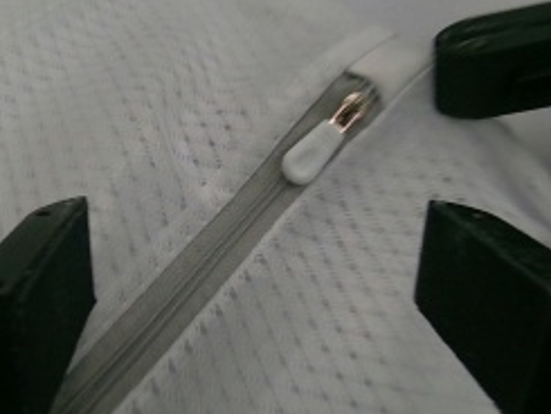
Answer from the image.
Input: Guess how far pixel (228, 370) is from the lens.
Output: The z-distance from the camera to pixel (228, 370) is 14 cm.
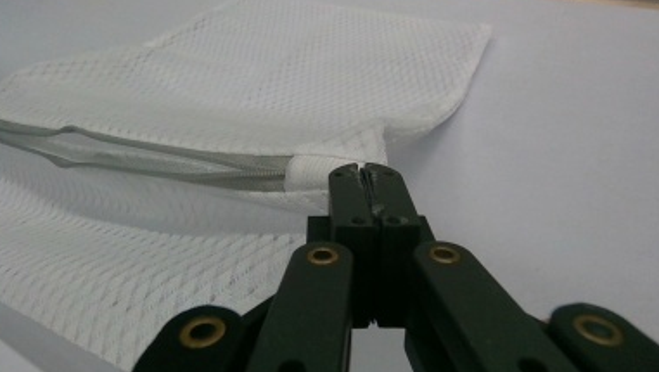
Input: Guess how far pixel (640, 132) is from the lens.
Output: The z-distance from the camera to pixel (640, 132) is 23 cm.
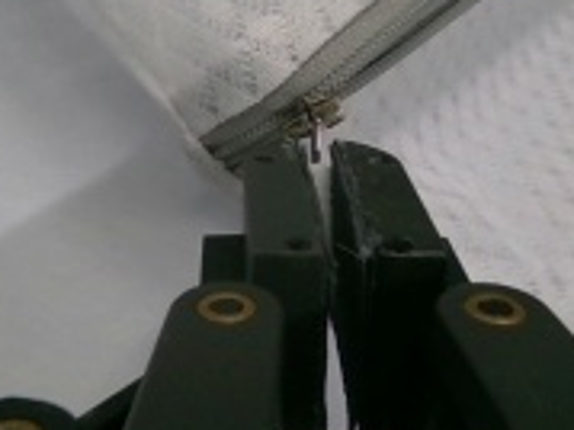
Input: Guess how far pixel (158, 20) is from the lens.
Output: The z-distance from the camera to pixel (158, 20) is 14 cm.
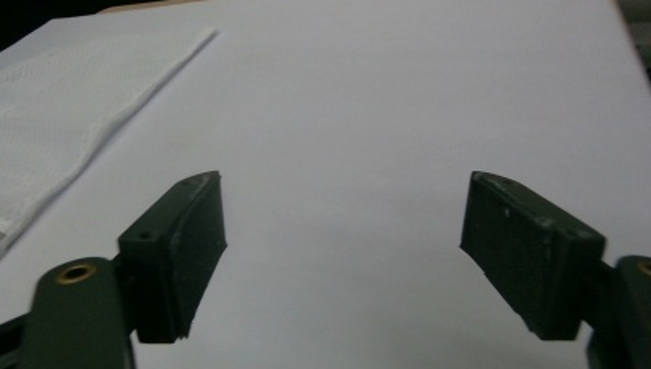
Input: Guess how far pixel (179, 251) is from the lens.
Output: The z-distance from the camera to pixel (179, 251) is 7 cm.
